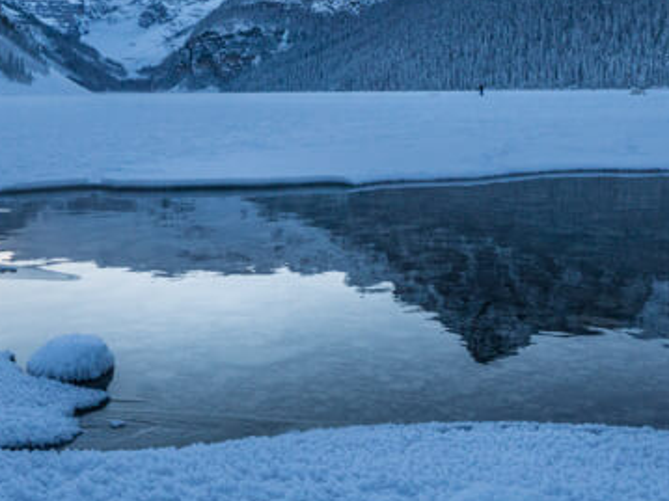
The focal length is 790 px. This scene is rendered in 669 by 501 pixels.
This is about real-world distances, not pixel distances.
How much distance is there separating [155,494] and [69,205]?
1164 centimetres

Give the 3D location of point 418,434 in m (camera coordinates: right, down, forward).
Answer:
(0.47, 1.06, 4.98)

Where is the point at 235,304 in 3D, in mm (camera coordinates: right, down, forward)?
(-1058, 520, 8268)

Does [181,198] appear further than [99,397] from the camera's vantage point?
Yes

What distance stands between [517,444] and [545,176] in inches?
589

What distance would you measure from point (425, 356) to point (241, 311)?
6.81 feet

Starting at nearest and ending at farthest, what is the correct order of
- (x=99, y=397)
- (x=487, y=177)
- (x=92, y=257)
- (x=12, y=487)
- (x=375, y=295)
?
(x=12, y=487)
(x=99, y=397)
(x=375, y=295)
(x=92, y=257)
(x=487, y=177)

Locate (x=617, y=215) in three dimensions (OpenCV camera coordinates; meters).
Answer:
(4.75, -0.70, 14.00)

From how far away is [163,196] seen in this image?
15.9m

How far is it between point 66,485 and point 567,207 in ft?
39.8

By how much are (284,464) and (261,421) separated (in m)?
1.01

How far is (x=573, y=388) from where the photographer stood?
6212 mm

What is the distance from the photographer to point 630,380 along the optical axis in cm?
641

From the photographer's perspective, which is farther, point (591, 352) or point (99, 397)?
point (591, 352)

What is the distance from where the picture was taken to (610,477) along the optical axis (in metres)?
4.44

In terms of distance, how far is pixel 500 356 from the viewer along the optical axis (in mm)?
6893

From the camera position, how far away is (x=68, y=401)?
5544 mm

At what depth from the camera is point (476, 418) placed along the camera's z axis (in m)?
5.57

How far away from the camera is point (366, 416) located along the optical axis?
5.59 metres

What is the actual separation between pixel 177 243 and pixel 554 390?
668 cm

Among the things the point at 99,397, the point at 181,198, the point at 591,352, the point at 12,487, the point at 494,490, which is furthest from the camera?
the point at 181,198

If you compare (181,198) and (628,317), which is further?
(181,198)

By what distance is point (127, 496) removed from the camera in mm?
4013
